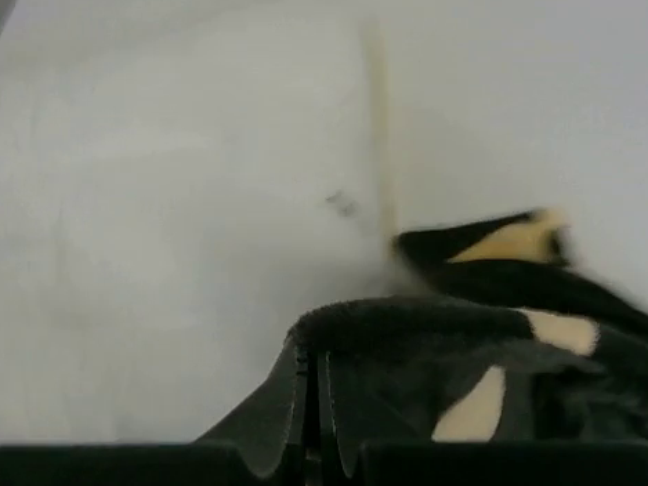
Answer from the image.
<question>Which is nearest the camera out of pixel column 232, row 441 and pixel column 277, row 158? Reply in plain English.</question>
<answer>Between pixel column 232, row 441 and pixel column 277, row 158, the one more in the foreground is pixel column 232, row 441.</answer>
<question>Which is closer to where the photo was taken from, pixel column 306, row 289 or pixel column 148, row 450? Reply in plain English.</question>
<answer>Measured from the camera, the closer of pixel column 306, row 289 and pixel column 148, row 450 is pixel column 148, row 450.</answer>
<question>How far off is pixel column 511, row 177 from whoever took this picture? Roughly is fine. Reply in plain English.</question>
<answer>In camera coordinates, pixel column 511, row 177 has a depth of 389 millimetres.</answer>
